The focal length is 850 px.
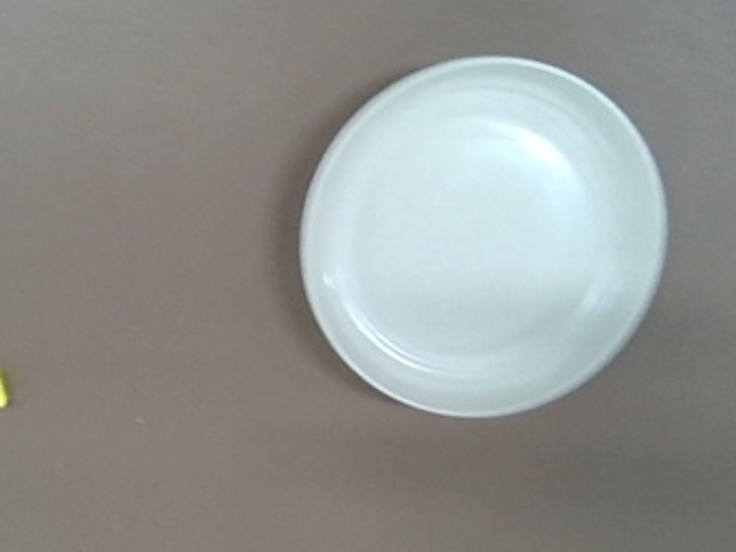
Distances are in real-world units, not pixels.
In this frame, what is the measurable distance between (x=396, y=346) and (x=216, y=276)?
113 mm

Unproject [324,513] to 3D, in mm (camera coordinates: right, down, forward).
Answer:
(-28, 150, 529)

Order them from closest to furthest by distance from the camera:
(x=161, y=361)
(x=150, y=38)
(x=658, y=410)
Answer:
(x=150, y=38) < (x=161, y=361) < (x=658, y=410)

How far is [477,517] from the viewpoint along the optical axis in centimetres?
53.9

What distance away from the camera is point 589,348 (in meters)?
0.507

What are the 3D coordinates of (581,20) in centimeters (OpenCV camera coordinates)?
(11.3, -13.6, 48.9)

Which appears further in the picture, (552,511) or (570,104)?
(552,511)

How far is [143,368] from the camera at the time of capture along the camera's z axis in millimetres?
498

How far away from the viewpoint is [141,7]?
460 millimetres

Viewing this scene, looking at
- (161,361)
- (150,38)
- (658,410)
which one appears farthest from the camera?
(658,410)

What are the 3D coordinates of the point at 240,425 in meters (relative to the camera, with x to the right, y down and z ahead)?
(-0.078, 0.092, 0.512)

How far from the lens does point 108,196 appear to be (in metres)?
0.476

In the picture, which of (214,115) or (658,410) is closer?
(214,115)

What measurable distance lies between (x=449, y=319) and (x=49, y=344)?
0.780 feet

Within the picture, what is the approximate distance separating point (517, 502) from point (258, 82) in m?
0.300

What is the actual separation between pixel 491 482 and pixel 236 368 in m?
0.175

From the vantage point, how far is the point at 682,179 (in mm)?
513

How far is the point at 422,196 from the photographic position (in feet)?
1.612

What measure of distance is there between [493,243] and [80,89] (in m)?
0.248

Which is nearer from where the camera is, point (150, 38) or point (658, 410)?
point (150, 38)

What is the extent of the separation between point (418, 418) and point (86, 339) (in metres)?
0.206

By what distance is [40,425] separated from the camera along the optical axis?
49.8 centimetres

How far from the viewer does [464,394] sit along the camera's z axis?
506 mm
